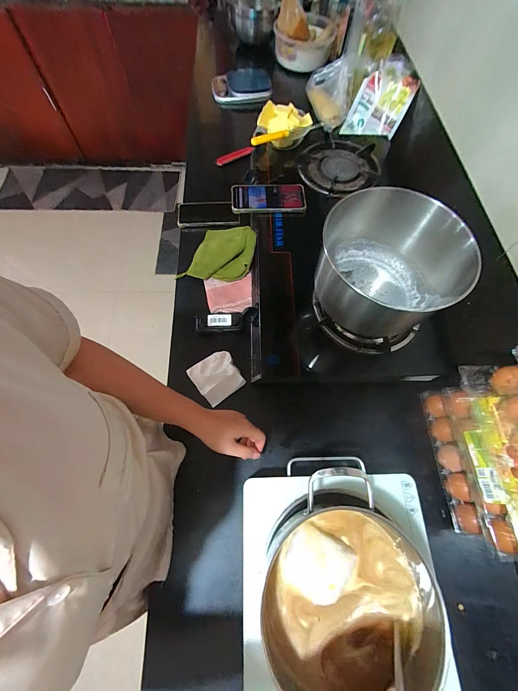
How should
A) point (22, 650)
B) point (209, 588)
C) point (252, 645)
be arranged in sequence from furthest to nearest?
point (209, 588), point (252, 645), point (22, 650)

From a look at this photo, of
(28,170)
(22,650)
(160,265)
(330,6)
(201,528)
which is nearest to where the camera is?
(22,650)

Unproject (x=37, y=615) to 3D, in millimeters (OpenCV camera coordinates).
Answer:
(-137, 167, 172)

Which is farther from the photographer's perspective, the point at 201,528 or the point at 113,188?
the point at 113,188

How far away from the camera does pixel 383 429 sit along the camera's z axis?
21.46 inches

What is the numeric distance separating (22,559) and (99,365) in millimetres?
276

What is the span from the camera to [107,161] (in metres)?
1.904

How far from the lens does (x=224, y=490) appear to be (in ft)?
2.363

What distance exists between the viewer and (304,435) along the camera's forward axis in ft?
1.788

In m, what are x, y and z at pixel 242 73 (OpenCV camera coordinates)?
(-0.061, -1.025, 1.052)

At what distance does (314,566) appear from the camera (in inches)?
14.00

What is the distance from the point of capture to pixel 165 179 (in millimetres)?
1960

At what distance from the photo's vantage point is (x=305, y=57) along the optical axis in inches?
39.44

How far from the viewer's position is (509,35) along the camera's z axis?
744 mm

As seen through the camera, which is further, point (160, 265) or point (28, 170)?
point (28, 170)

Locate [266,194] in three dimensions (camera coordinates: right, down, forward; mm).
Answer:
(19, -351, 650)

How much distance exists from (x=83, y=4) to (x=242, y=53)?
0.897m

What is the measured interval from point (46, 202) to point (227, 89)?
5.399 ft

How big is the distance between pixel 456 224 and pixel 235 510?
1.835 ft

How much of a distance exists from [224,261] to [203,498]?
1.953 feet

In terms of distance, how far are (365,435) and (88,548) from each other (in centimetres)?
47.6

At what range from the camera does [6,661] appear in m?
0.155

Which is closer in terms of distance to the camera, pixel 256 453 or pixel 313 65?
pixel 256 453
